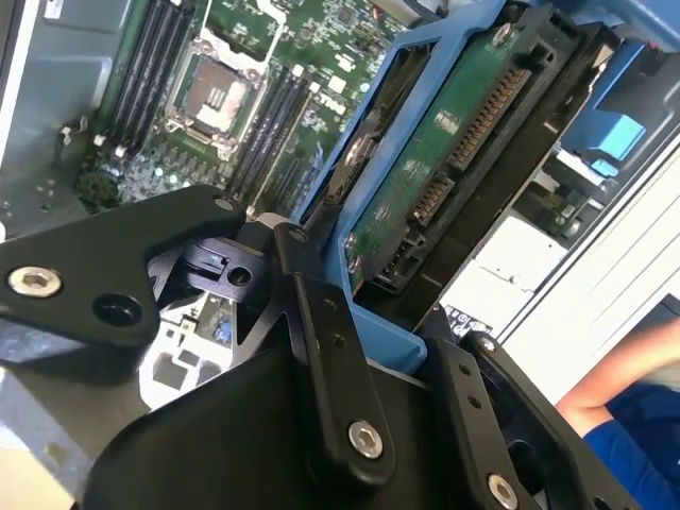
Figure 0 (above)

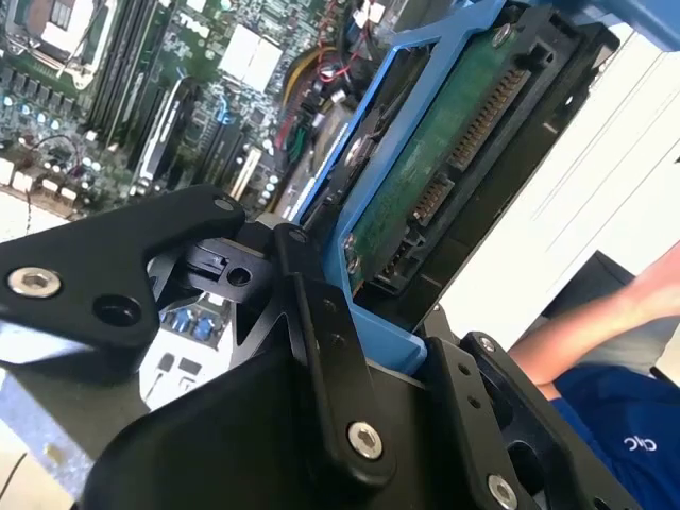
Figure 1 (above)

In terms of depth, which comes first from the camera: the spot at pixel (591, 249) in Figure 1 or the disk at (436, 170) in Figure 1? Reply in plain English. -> That would be the disk at (436, 170) in Figure 1.
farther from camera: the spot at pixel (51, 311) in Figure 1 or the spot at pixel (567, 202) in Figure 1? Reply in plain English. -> the spot at pixel (567, 202) in Figure 1
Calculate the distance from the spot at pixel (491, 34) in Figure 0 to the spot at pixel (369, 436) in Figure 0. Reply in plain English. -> approx 10.8 cm
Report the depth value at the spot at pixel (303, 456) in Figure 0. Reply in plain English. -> The depth is 6.7 cm.
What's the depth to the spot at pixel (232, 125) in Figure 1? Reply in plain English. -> Approximately 42.6 cm.
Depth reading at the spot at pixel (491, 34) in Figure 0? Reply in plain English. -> Depth: 11.5 cm.
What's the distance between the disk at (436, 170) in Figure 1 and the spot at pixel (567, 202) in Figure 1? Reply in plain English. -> roughly 48.1 cm
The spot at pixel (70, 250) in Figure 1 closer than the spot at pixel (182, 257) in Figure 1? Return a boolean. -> true
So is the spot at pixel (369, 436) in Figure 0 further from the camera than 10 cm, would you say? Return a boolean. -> false
